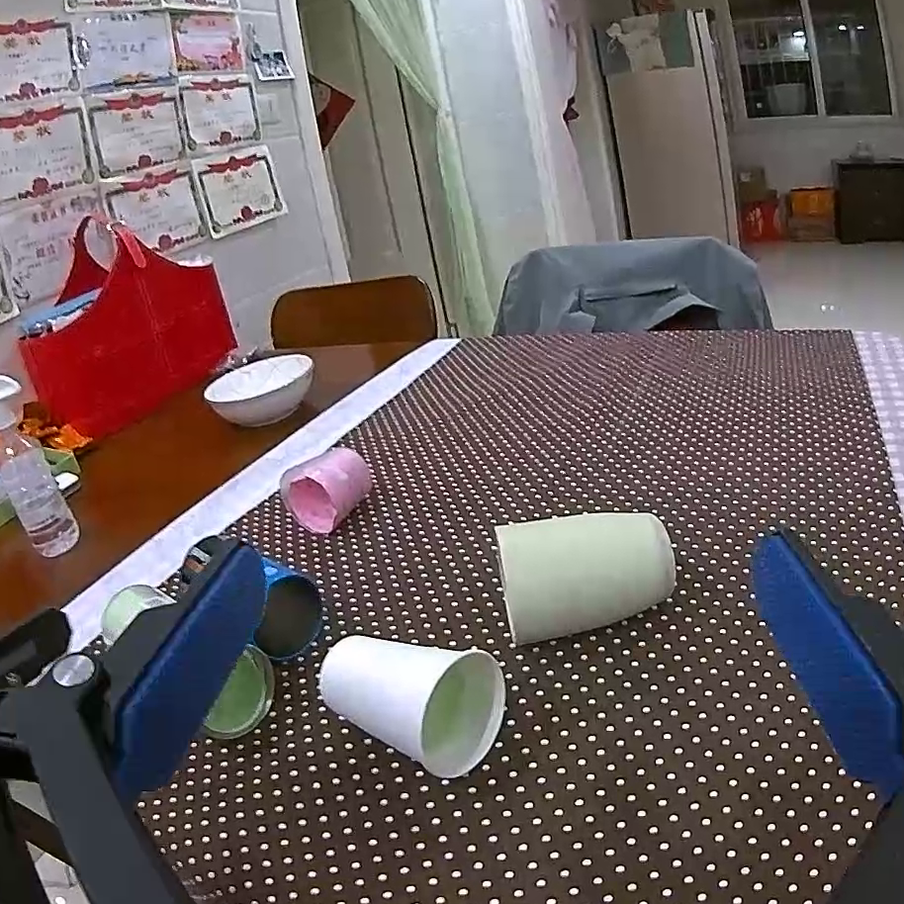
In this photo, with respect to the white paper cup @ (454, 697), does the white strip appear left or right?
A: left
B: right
A: left
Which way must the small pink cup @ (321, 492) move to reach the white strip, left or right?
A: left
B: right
A: left
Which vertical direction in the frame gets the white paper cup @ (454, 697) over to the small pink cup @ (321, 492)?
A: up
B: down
A: up
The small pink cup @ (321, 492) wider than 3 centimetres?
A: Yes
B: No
A: Yes
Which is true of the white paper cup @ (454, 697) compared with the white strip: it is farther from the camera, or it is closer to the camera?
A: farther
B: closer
B: closer
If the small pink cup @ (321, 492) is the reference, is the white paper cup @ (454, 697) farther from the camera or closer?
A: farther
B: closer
B: closer
